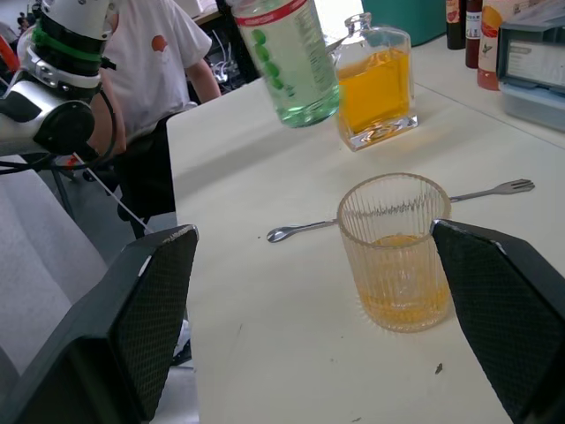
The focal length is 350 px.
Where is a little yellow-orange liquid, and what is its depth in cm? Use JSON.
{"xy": [373, 84], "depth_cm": 38.3}
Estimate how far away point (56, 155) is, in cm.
36.9
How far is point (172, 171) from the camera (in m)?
0.521
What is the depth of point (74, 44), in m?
0.331
